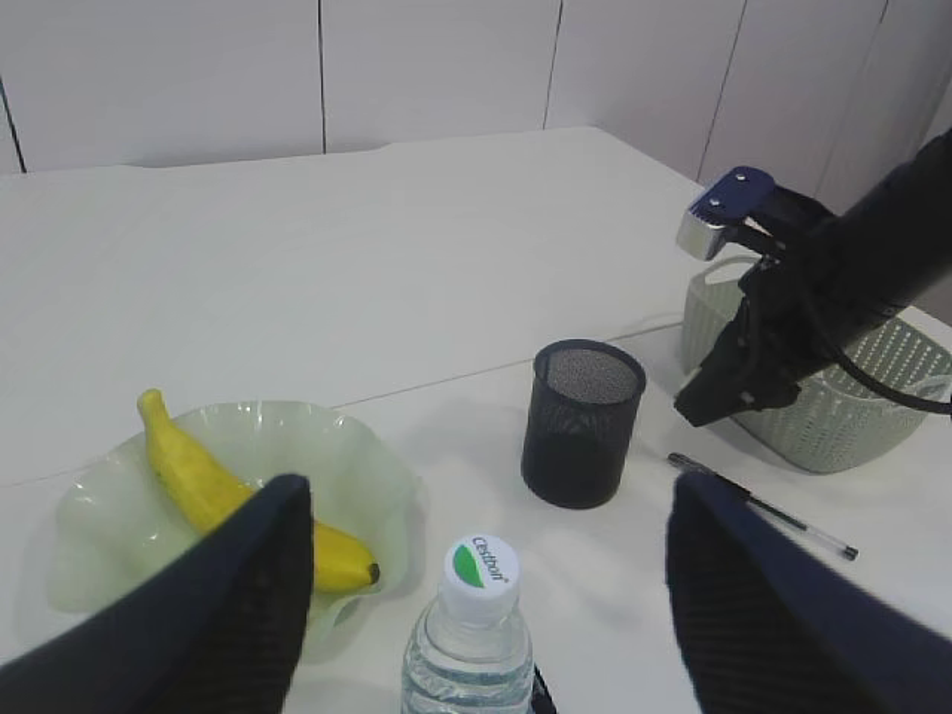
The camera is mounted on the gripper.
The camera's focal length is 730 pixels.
**If you ran np.flipud on the photo, which side would the yellow banana appear on, right or left?**
Left

**Looking from the camera, should the label 'the yellow banana is on the left of the bottle cap @ [481, 565]' be rejected?**
No

**To stretch a string straight from the camera to one object, which needs the longer string, the bottle cap @ [481, 565] or the yellow banana?**
The yellow banana

